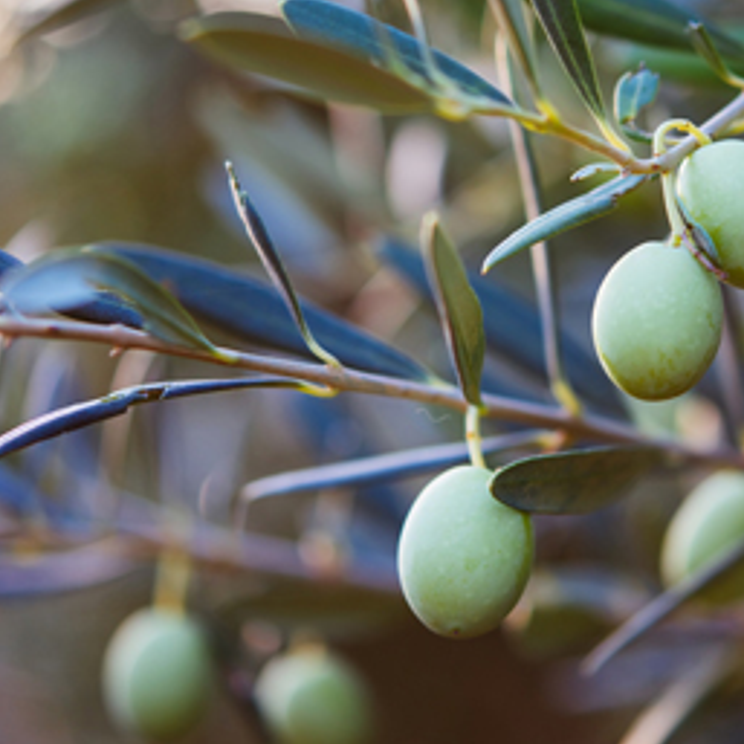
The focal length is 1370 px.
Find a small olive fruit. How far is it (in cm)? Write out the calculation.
Location: (464, 554)
Edge pixels: (461, 635), (464, 467)
Size in pixels = sqrt((464 - 461)**2 + (635 - 467)**2) = 168 px
True size ~ 2.1 cm
Depth = focal length * true size / size in pixels = 1370 * 2.1 / 168 = 17.1 cm
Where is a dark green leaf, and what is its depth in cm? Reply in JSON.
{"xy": [108, 412], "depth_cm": 17.4}
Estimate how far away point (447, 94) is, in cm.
17.2
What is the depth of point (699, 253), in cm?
16.5
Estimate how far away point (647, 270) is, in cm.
16.4
